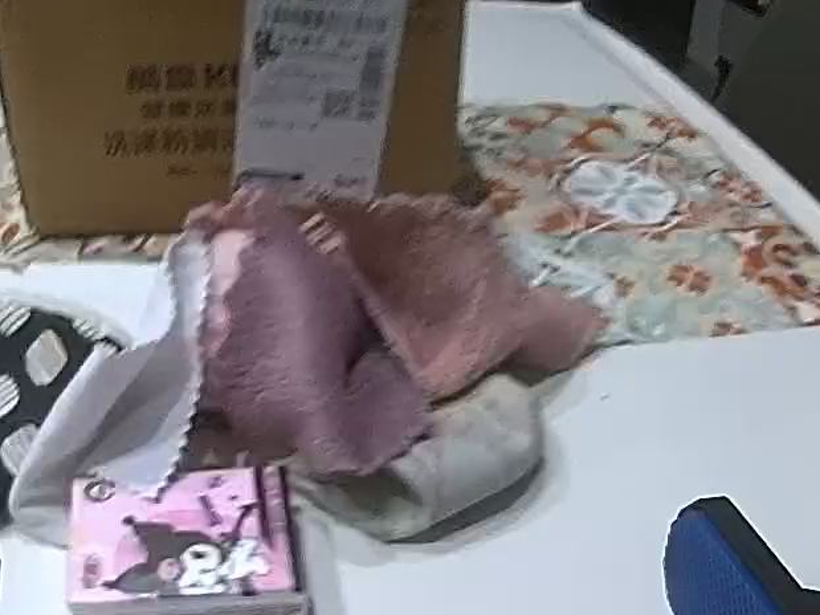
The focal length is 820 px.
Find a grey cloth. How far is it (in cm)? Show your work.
Position in the image: (451, 468)
Opposite edges: (348, 526), (543, 417)
Size in pixels = √((543 − 348)² + (526 − 417)²) = 223 px
Real size ≈ 7.8 cm
Distance from the camera = focal length × real size / size in pixels = 820 × 7.8 / 223 = 28.7 cm
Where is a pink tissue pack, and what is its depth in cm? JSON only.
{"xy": [192, 554], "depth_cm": 22.9}
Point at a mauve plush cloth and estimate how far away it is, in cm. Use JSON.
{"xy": [358, 322], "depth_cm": 29.1}
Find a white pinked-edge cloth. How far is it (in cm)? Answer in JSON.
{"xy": [119, 415], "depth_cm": 25.4}
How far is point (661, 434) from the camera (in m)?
0.306
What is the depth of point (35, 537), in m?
0.262
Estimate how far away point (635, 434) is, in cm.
30.7
